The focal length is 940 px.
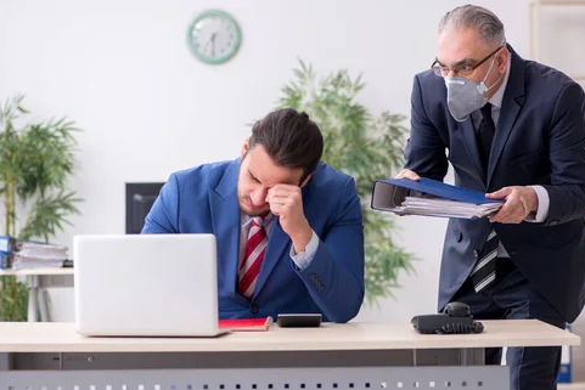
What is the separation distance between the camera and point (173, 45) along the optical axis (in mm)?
5893

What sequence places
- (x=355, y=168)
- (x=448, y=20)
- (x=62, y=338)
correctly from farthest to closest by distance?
(x=355, y=168), (x=448, y=20), (x=62, y=338)

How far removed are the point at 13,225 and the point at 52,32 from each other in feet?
4.02

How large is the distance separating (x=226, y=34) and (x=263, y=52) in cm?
25

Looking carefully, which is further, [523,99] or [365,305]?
[365,305]

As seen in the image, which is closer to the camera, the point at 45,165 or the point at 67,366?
the point at 67,366

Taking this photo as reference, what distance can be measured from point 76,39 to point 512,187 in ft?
13.3

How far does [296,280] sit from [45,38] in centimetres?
374

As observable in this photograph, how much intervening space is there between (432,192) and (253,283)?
608 mm

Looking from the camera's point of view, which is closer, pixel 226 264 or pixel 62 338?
pixel 62 338

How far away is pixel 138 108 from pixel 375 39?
156 centimetres

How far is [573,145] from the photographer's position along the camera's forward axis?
8.49 ft

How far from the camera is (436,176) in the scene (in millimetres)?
2899

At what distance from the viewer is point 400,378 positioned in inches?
87.7

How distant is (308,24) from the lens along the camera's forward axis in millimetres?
5894

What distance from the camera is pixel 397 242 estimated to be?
594 cm

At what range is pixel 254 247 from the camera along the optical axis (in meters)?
2.66

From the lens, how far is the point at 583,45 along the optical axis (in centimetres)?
594

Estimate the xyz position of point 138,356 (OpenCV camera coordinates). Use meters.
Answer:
(-0.38, 0.40, 2.30)

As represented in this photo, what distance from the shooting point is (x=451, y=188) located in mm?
2396

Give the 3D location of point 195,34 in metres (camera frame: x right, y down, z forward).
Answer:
(-0.61, -1.01, 5.87)

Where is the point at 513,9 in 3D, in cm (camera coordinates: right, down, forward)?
(141, -118, 592)

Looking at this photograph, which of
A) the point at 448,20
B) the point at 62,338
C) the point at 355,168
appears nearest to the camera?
the point at 62,338
